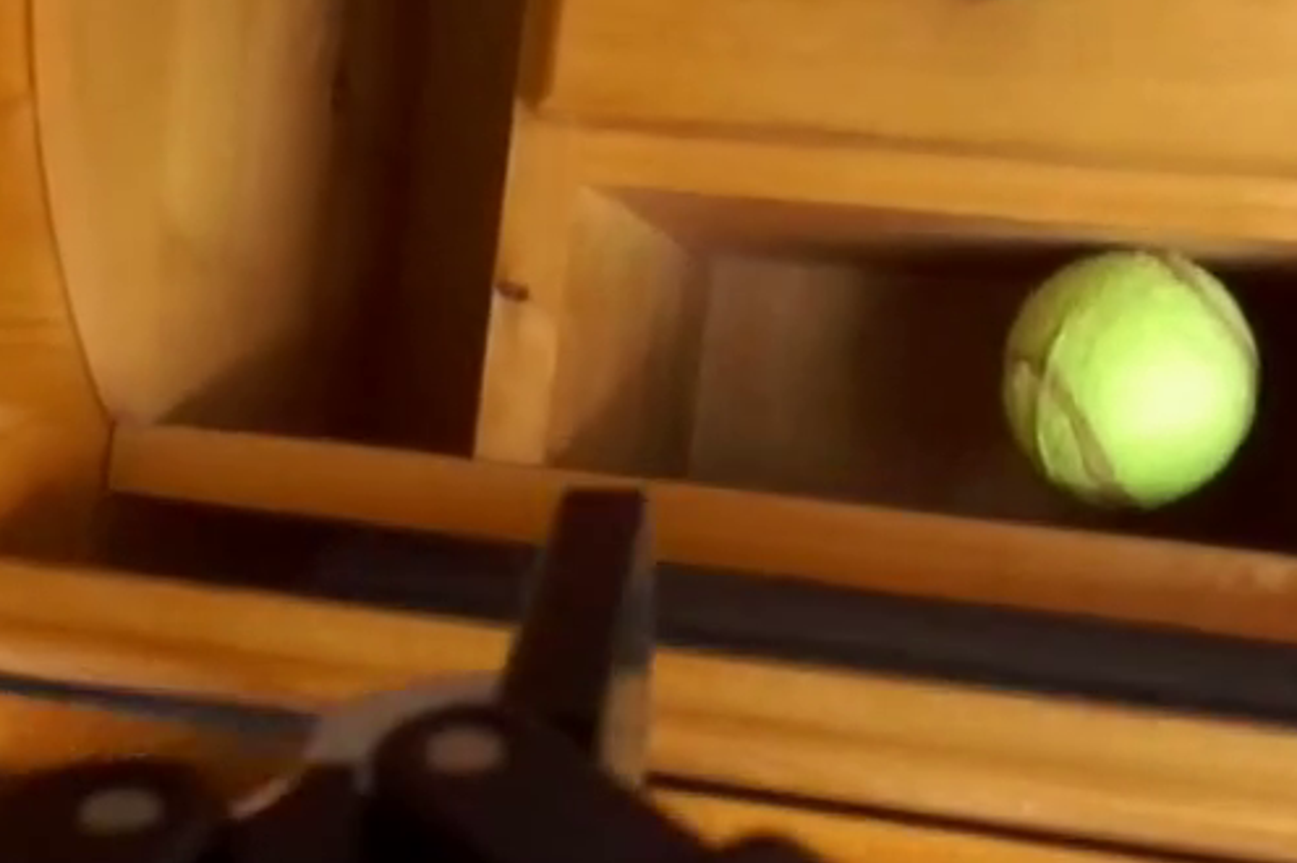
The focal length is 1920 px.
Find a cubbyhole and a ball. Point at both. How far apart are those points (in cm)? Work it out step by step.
Cubbyhole: at (811, 377), depth ≈ 58.3 cm
Ball: at (1133, 377), depth ≈ 45.5 cm
Gap in the image plane ≈ 7.5 cm
Depth gap = 58.3 - 45.5 = 12.8 cm
Distance = √(gap in the image plane² + depth gap²) = √(7.5² + 12.8²) = 14.8 cm
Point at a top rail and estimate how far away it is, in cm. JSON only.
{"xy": [994, 563], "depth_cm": 44.2}
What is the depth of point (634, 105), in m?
0.454
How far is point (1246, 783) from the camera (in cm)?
37.2
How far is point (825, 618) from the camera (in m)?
0.442
